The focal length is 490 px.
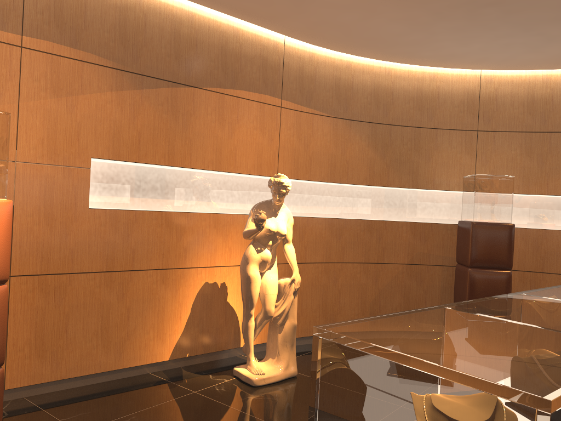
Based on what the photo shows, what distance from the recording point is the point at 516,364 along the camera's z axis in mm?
1063

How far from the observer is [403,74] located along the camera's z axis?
230 inches

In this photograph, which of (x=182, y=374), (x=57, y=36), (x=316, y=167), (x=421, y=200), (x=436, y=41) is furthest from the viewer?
(x=421, y=200)

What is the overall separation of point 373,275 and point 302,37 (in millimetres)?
2829

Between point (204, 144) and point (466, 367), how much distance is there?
3815 mm

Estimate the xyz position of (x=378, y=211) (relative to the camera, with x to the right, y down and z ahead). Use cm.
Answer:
(118, 1, 581)

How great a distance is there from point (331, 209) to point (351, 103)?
4.14 feet

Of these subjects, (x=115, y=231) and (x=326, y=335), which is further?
(x=115, y=231)

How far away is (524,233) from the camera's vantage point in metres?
5.82

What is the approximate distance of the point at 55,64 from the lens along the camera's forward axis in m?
3.67

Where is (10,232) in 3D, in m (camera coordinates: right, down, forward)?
(-1.57, 0.13, 2.82)

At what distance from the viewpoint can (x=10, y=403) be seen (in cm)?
356

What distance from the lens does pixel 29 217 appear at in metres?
3.60

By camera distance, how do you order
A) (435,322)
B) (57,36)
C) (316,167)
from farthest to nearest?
(316,167) → (57,36) → (435,322)

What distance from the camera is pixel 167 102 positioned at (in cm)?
429

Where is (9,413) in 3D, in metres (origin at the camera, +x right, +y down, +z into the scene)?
(-1.89, 1.42, 3.39)

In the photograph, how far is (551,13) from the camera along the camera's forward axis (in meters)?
4.14

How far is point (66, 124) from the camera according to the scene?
3.74 metres

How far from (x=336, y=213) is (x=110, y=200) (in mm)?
2606

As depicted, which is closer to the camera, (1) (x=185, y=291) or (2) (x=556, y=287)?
(2) (x=556, y=287)

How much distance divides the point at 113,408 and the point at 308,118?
135 inches

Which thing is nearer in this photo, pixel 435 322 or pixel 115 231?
pixel 435 322

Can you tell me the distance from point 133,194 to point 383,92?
325 cm
